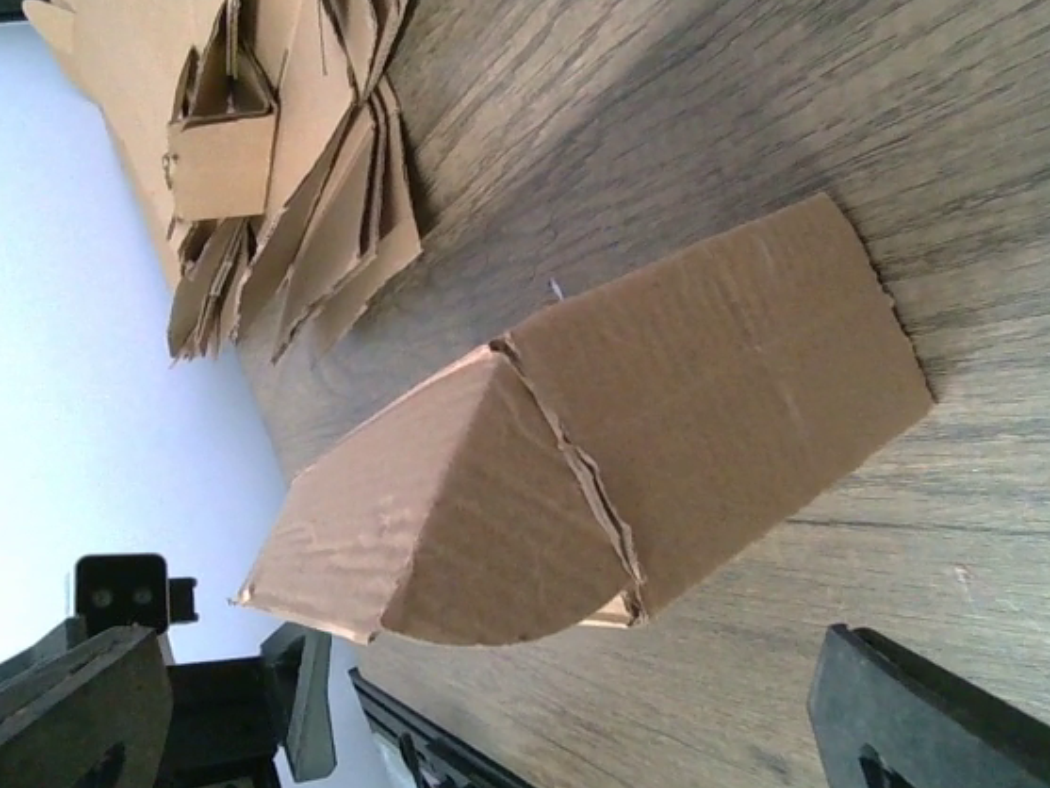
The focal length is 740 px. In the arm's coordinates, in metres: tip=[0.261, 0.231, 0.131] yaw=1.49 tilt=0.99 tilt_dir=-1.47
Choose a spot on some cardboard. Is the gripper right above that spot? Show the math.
Cardboard: at (560, 481)
Going straight down, the gripper lands at: (976, 391)
Offset right in the image ~ -0.018 m
Offset up in the image ~ 0.008 m (measured in the arm's xy plane; from this camera angle, the point appears below the landing spot)
Image right, in the arm's axes = (cos(yaw), sin(yaw)) = (cos(1.49), sin(1.49)) = (0.081, 0.997)
Image up, in the arm's axes = (-sin(yaw), cos(yaw)) = (-0.997, 0.081)
Move = offset right * image right + offset up * image up = -0.018 * (0.081, 0.997) + 0.008 * (-0.997, 0.081) = (-0.009, -0.017) m
New position = tip + move = (0.261, 0.231) + (-0.009, -0.017) = (0.252, 0.214) m
Distance to move = sqrt((-0.009)**2 + (-0.017)**2) = 0.019 m
Lined up (within 0.02 m)? 0.019 < 0.02, so yes
